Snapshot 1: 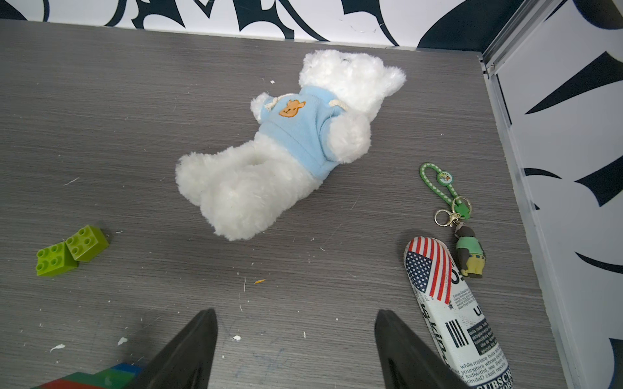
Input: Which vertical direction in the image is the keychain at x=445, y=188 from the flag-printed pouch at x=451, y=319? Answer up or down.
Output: up
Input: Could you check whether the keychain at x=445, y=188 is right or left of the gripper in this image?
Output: right
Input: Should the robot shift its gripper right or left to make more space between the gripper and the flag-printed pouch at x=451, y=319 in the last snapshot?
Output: left
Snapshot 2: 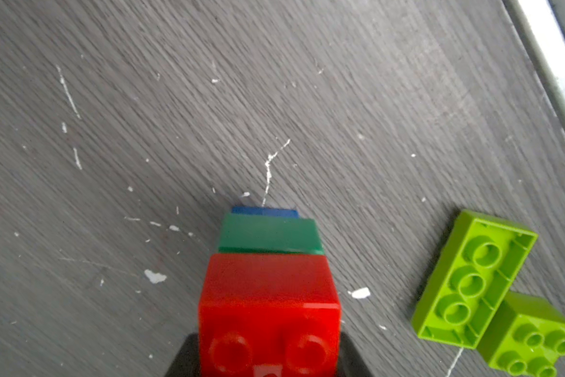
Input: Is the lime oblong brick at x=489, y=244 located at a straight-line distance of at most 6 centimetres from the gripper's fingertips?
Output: No
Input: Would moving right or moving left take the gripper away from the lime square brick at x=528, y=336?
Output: left
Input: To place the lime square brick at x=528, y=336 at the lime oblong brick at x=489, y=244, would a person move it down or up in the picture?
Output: up
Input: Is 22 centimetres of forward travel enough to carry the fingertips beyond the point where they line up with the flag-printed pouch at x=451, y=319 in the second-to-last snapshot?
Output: Yes
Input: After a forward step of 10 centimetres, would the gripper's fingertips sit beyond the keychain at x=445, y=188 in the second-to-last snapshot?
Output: No
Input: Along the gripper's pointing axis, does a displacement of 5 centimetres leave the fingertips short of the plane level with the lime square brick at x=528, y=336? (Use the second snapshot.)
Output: No
